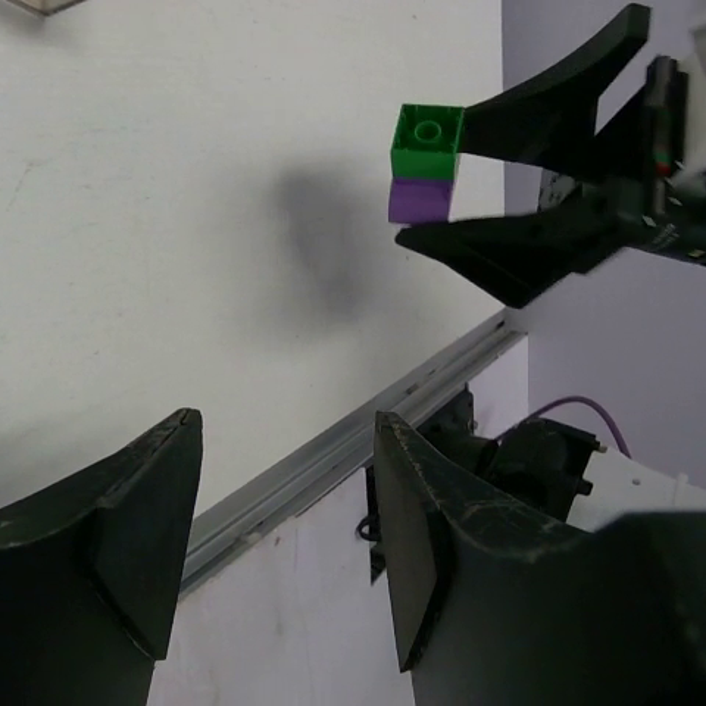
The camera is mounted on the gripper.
Operator: Find the true width of the green brick near (424, 153).
Robot: 0.031 metres
Operator: Find the true width of the purple brick near (416, 199).
Robot: 0.022 metres
Operator: I'd like the real length of the purple brick near (416, 199), please.
Robot: 0.031 metres
